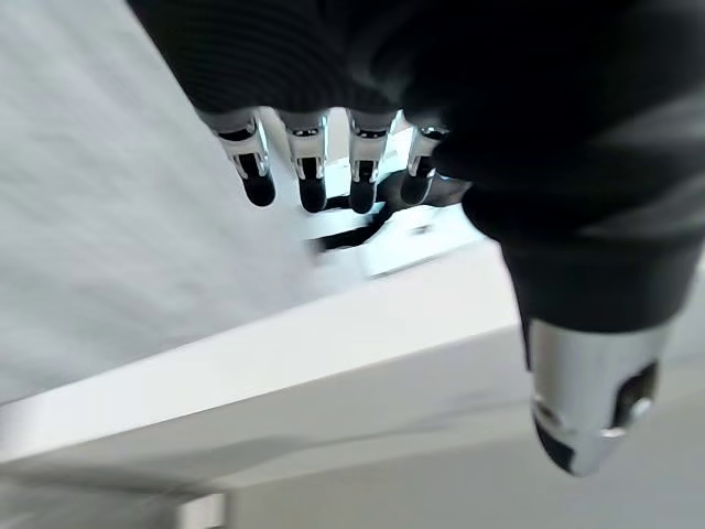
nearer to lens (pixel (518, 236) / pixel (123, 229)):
pixel (518, 236)
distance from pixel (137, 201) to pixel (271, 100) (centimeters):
109.9
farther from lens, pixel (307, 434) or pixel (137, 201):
pixel (137, 201)
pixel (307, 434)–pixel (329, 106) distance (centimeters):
55.6
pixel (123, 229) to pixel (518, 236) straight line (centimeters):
105.7
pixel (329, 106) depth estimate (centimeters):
7.6
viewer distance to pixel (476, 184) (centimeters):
6.4
